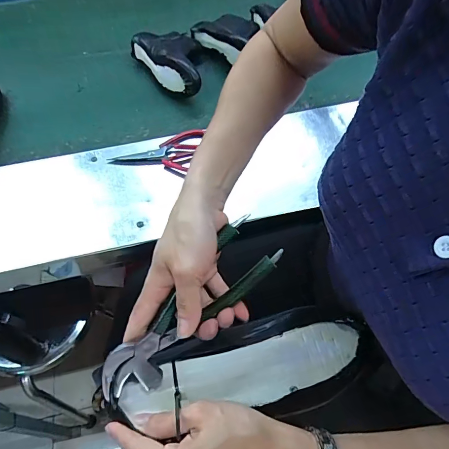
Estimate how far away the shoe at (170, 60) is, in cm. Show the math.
Edges: (131, 48), (200, 48)
Real size parallel to the image plane ≈ 16.0 cm
Apparent size = 200 − 131 = 69 px
Focal length ≈ 350 px
Depth = focal length × real size ÷ apparent size = 350 × 16.0 ÷ 69 = 81.2 cm
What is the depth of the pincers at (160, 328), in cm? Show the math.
Edges: (249, 214), (102, 366)
Real size parallel to the image plane ≈ 19.1 cm
Apparent size = √((249 − 102)² + (366 − 214)²) = 211 px
Depth = focal length × real size ÷ apparent size = 350 × 19.1 ÷ 211 = 31.7 cm
